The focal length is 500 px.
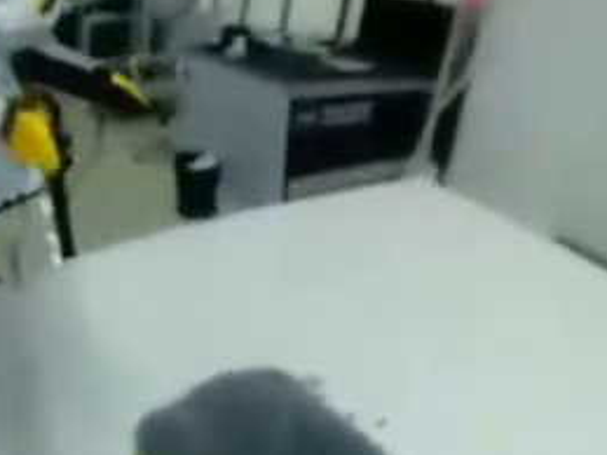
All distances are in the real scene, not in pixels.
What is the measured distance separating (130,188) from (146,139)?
33.01 inches

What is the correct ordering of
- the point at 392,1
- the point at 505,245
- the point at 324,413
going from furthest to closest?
the point at 392,1
the point at 505,245
the point at 324,413

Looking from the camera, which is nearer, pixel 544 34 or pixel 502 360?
pixel 502 360

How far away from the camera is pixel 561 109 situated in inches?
90.46

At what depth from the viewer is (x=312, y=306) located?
2.165 feet

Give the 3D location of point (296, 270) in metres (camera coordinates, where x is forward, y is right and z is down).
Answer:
(0.739, -0.011, 0.063)

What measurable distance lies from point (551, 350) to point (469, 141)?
7.677 ft

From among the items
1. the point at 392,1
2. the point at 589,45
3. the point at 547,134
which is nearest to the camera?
the point at 589,45

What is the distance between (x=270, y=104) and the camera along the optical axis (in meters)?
2.296

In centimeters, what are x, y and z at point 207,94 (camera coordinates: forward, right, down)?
(271.6, -57.9, -72.7)

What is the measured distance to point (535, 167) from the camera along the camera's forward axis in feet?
8.169

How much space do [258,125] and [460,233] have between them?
1.683 m

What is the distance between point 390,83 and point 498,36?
667 mm

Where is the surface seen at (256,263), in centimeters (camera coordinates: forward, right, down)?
(74.9, -7.2, 5.3)

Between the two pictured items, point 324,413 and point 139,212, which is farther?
point 139,212

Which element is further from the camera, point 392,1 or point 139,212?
point 392,1

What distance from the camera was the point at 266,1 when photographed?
5151 millimetres

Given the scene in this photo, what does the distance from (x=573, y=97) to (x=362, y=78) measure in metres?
1.098

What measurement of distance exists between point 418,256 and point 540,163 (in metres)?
2.024

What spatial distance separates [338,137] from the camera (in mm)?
2479

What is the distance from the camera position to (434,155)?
2.850 m

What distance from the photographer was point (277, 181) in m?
2.419

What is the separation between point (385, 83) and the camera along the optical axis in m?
2.426
